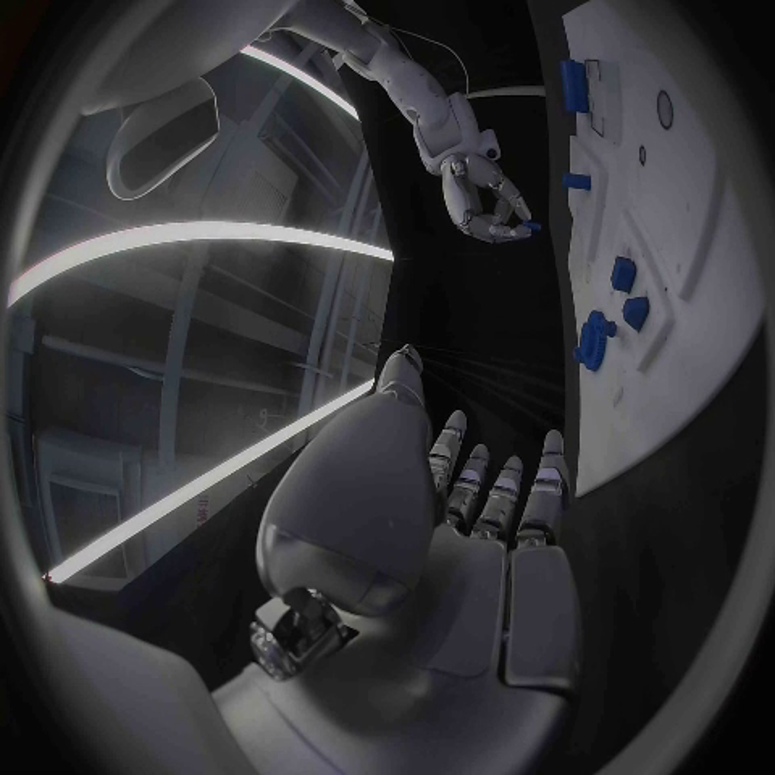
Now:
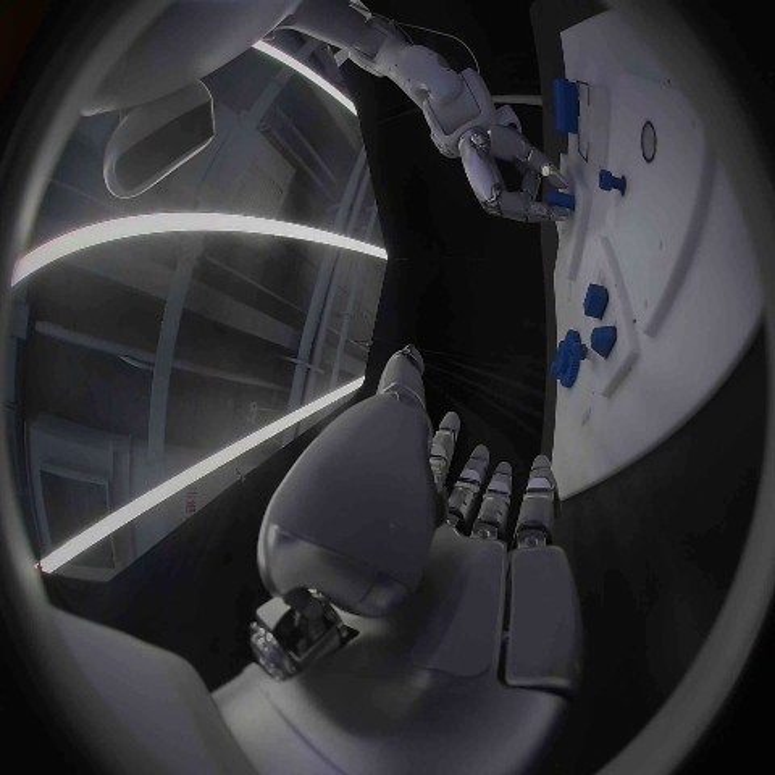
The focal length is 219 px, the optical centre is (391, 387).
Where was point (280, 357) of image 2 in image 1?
[288, 363]
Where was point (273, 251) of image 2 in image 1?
[278, 257]
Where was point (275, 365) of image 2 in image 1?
[283, 371]
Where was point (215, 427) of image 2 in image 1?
[225, 435]
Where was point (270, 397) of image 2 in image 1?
[280, 404]
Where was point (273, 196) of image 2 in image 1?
[277, 203]
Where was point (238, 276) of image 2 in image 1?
[244, 284]
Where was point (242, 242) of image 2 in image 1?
[248, 250]
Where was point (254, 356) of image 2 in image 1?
[262, 362]
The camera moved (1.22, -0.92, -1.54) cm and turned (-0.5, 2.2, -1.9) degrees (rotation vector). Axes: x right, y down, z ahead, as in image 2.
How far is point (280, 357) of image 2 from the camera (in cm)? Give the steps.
Match in image 1: (288, 363)
Lens distortion: too large to triangulate
Estimated depth ≈ 222.2 cm
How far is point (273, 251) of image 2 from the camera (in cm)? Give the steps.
Match in image 1: (278, 257)
Lens distortion: too large to triangulate
Estimated depth ≈ 198.8 cm
